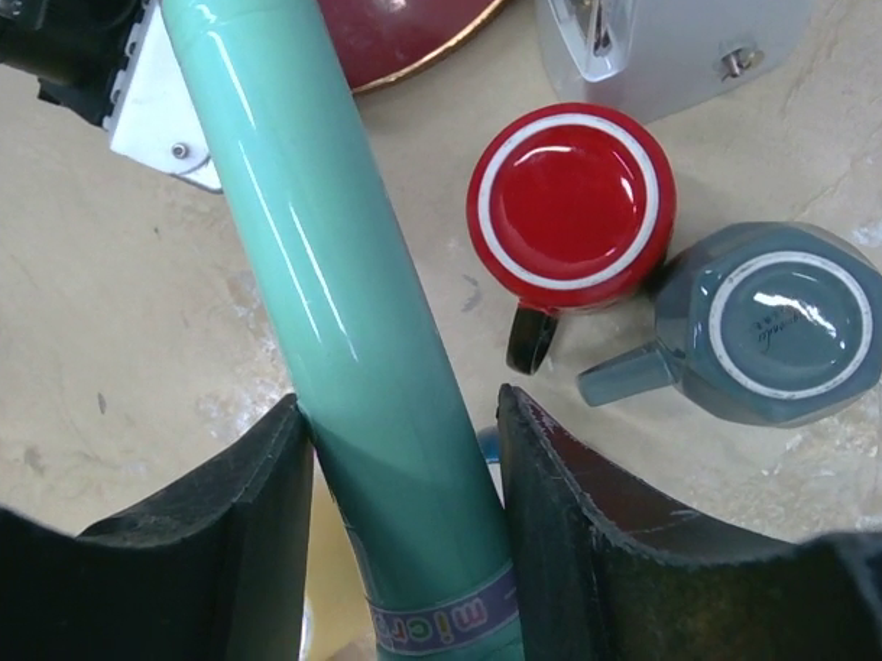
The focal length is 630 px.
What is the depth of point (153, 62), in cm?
21.5
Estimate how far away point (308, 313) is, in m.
0.12
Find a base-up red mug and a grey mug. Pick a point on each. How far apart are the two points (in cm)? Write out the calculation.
Base-up red mug: pixel (570, 198), depth ≈ 24.4 cm
Grey mug: pixel (769, 295), depth ≈ 20.1 cm
Offset across the image ≈ 6.7 cm
Depth offset = 24.4 - 20.1 = 4.3 cm
Straight-line distance = sqrt(offset across the image^2 + depth offset^2) = sqrt(6.7^2 + 4.3^2) = 8.0 cm
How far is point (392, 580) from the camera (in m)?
0.12
